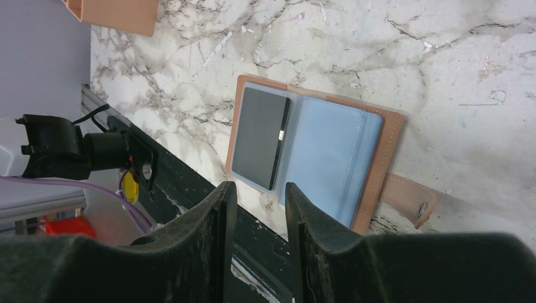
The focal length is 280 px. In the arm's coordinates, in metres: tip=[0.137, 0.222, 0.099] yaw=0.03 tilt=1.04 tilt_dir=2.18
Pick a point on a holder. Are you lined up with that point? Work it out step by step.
Holder: pixel (387, 142)
Going straight down, the gripper lands at: (332, 172)
Gap right in the image ≈ 0.038 m
Gap up in the image ≈ 0.024 m
Image right, in the arm's axes = (cos(yaw), sin(yaw)) = (cos(0.03), sin(0.03)) = (1.000, 0.030)
Image up, in the arm's axes = (-sin(yaw), cos(yaw)) = (-0.030, 1.000)
Move = gap right × image right + gap up × image up = 0.038 × (1.000, 0.030) + 0.024 × (-0.030, 1.000) = (0.037, 0.025) m
Target = tip + move = (0.137, 0.222) + (0.037, 0.025) = (0.174, 0.247) m
Distance to move = √(0.037² + 0.025²) = 0.045 m
Lined up (within 0.02 m)? 0.045 ≥ 0.02, so no
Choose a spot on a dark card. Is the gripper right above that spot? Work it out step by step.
Dark card: pixel (259, 136)
Going straight down, the gripper lands at: (332, 172)
Gap right in the image ≈ -0.074 m
Gap up in the image ≈ 0.028 m
Image right, in the arm's axes = (cos(yaw), sin(yaw)) = (cos(0.03), sin(0.03)) = (1.000, 0.030)
Image up, in the arm's axes = (-sin(yaw), cos(yaw)) = (-0.030, 1.000)
Move = gap right × image right + gap up × image up = -0.074 × (1.000, 0.030) + 0.028 × (-0.030, 1.000) = (-0.075, 0.026) m
Target = tip + move = (0.137, 0.222) + (-0.075, 0.026) = (0.062, 0.248) m
Distance to move = √((-0.075)² + 0.026²) = 0.079 m
Lined up (within 0.02 m)? 0.079 ≥ 0.02, so no
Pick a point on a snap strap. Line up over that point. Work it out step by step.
Snap strap: pixel (408, 199)
Going straight down, the gripper lands at: (332, 172)
Gap right in the image ≈ 0.050 m
Gap up in the image ≈ -0.014 m
Image right, in the arm's axes = (cos(yaw), sin(yaw)) = (cos(0.03), sin(0.03)) = (1.000, 0.030)
Image up, in the arm's axes = (-sin(yaw), cos(yaw)) = (-0.030, 1.000)
Move = gap right × image right + gap up × image up = 0.050 × (1.000, 0.030) + (-0.014) × (-0.030, 1.000) = (0.050, -0.013) m
Target = tip + move = (0.137, 0.222) + (0.050, -0.013) = (0.187, 0.209) m
Distance to move = √(0.050² + (-0.013)²) = 0.052 m
Lined up before moving (within 0.02 m)? 0.052 ≥ 0.02, so no
